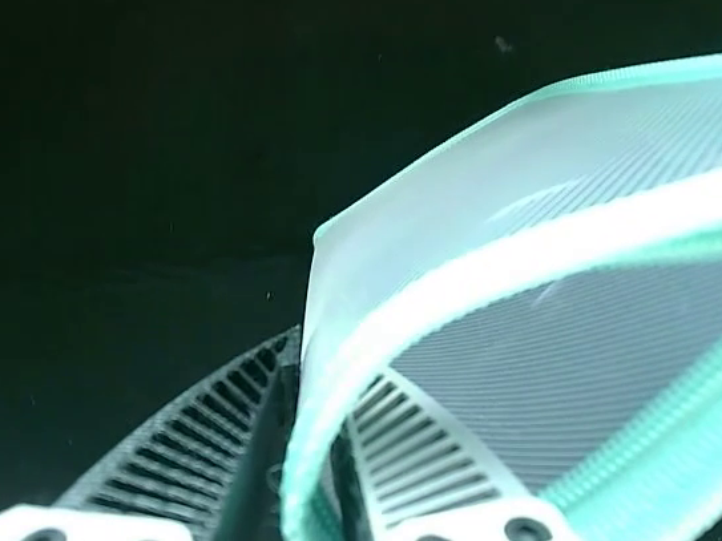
- Quick one: depth of the spot at (524,5)?
- 11.0 inches
- Please report the distance between the lens and the spot at (214,107).
- 12.2 inches
- Based on this photo, what's the distance between the spot at (408,453) and the spot at (361,67)?
- 9.3 inches
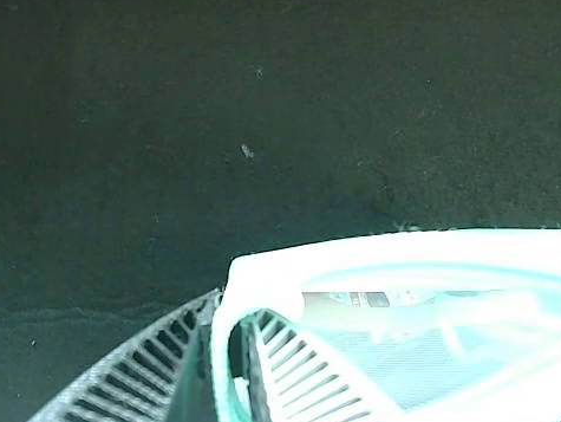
- Quick one: depth of the spot at (336,398)?
- 3.9 inches
- Please report the distance between the lens and the spot at (151,276).
- 11.3 inches
- Based on this photo, what's the distance between the spot at (123,421) and the spot at (104,349)?
- 8.0 inches
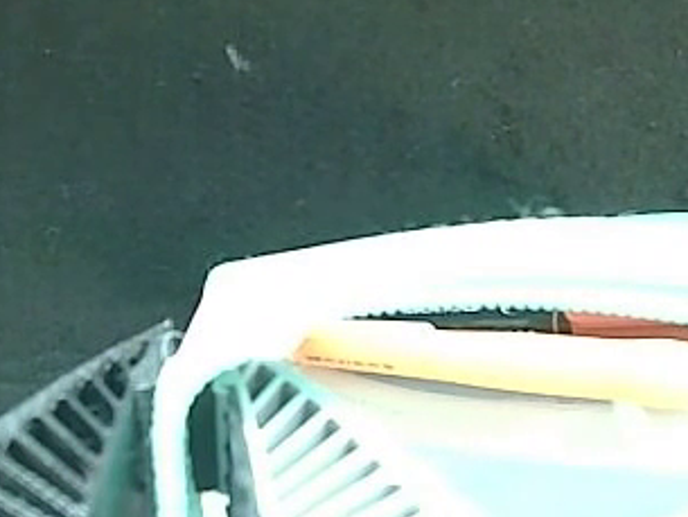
- Quick one: depth of the spot at (341,434)?
- 4.6 inches
- Please report the distance between the lens and the spot at (244,77).
- 9.1 inches
- Based on this photo, what's the distance between the spot at (244,77) and the spot at (242,102)?
- 0.2 inches
